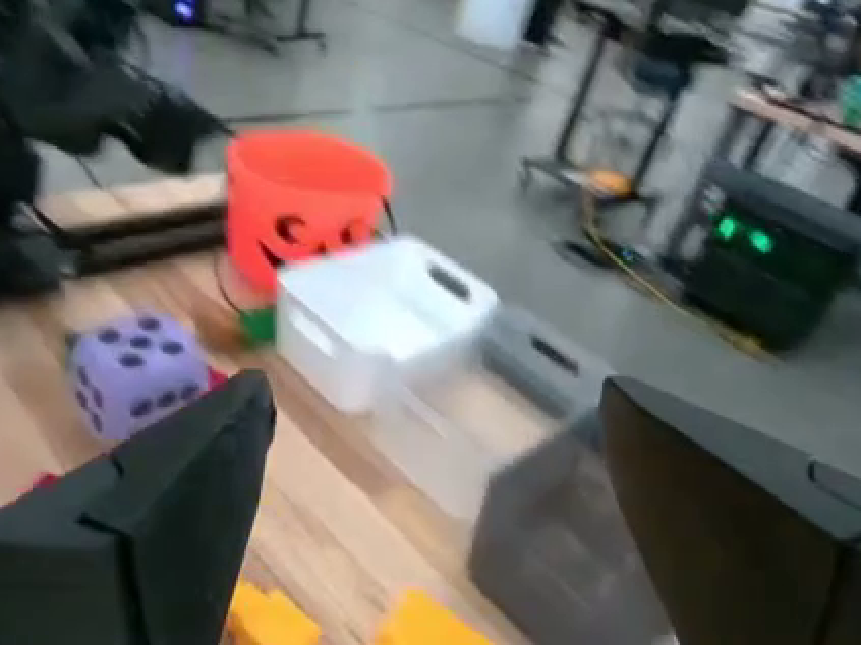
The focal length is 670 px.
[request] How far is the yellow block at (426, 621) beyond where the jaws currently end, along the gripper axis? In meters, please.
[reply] 0.214
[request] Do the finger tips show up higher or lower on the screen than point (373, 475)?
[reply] higher
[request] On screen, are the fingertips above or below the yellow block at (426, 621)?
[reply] above
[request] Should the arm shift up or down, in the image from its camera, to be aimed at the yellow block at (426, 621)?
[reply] down
